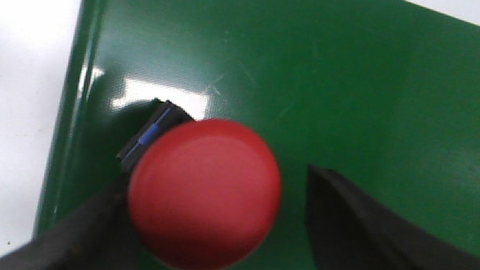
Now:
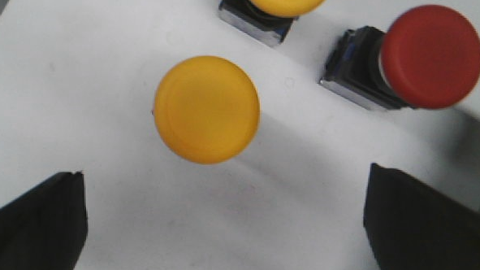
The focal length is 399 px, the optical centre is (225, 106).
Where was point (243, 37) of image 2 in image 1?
out of view
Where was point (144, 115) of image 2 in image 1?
out of view
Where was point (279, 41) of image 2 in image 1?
out of view
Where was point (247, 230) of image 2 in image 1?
out of view
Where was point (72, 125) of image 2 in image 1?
out of view
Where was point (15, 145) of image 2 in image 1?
out of view
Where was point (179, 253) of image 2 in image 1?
out of view
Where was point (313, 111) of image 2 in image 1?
out of view
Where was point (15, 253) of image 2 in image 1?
on the gripper
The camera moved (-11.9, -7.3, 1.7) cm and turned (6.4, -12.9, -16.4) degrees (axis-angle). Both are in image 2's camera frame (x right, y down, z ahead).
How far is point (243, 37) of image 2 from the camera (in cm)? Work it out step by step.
Match in image 1: out of view, so can't triangulate
Depth by eye ≈ 22.0 cm
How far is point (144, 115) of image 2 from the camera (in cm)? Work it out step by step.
Match in image 1: out of view, so can't triangulate
Depth by eye ≈ 21.5 cm
